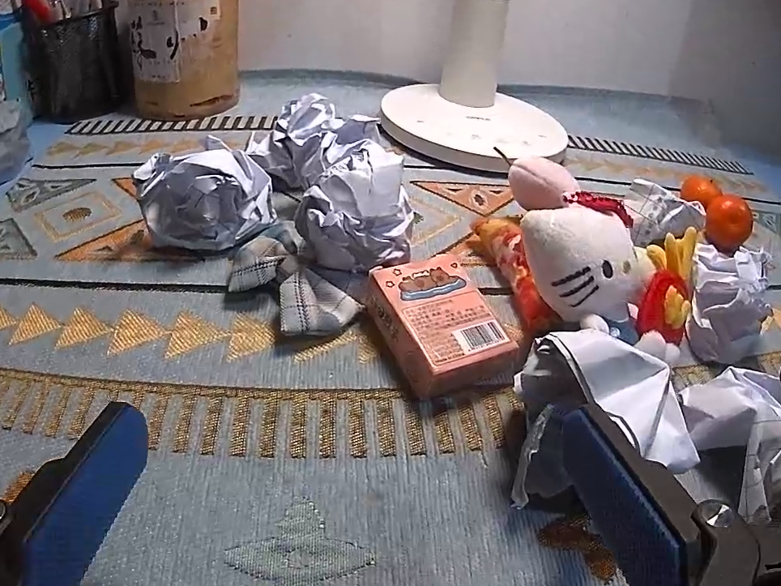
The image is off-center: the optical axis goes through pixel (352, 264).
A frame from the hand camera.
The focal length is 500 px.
In millimetres, what is the displacement from the camera's optical center to the cat plush? Use the axes x right, y up, z backward.
=> (87, 0, -175)
Identify the paper ball and give its position relative to the camera as x, y, z in millimetres, using the axes x right, y up, z backward.
=> (75, -34, -129)
